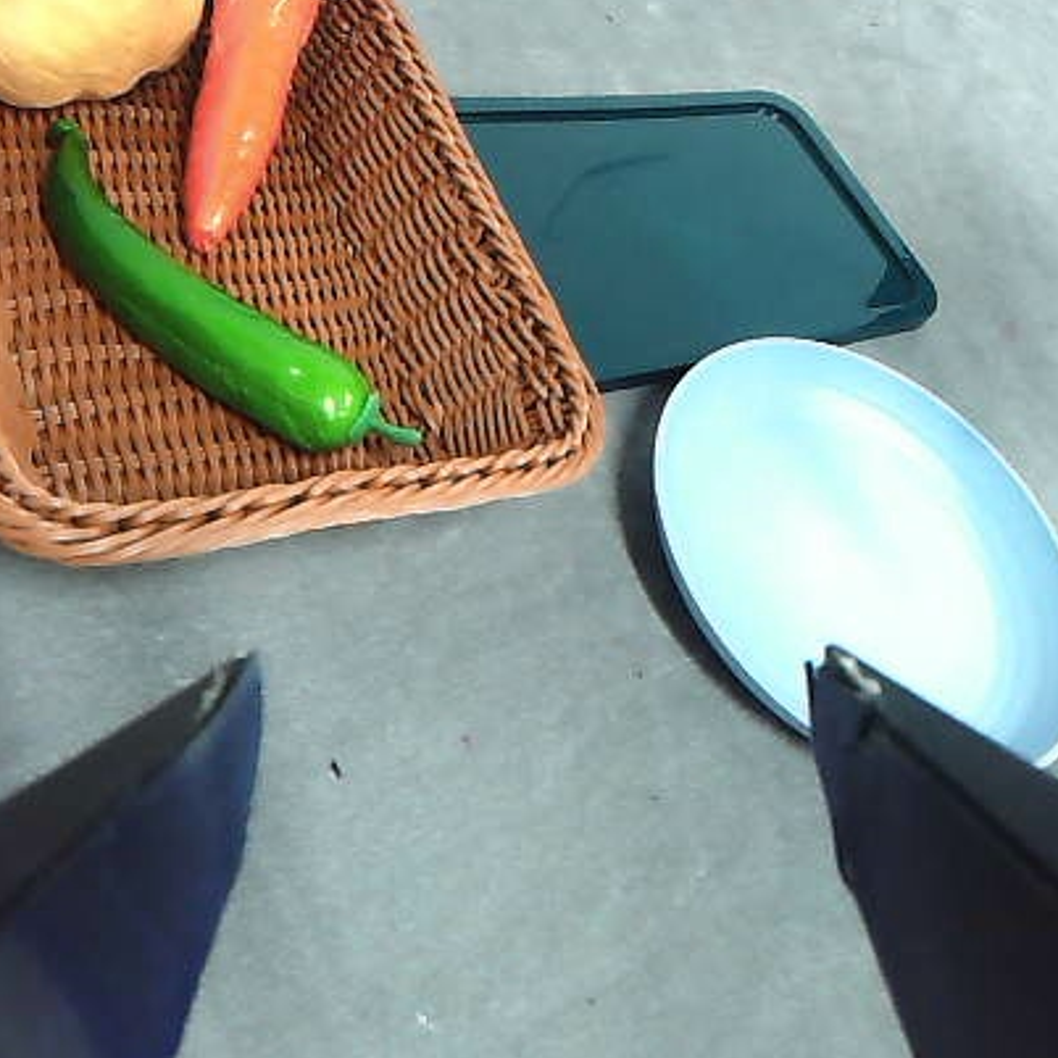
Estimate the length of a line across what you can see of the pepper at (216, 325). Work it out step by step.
Real span ~ 13.6 cm
Opposite edges: (48, 179), (352, 443)
Apparent span = sqrt((352 - 48)**2 + (443 - 179)**2) = 403 px
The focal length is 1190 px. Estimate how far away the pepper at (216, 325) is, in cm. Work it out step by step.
Depth = focal length * real span / apparent span = 1190 * 13.6 / 403 = 40.2 cm
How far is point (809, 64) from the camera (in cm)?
71.6
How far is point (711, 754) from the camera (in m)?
0.406
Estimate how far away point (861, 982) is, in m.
0.380
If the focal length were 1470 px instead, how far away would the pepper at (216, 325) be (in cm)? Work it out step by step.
Depth = focal length * real span / apparent span = 1470 * 13.6 / 403 = 49.6 cm
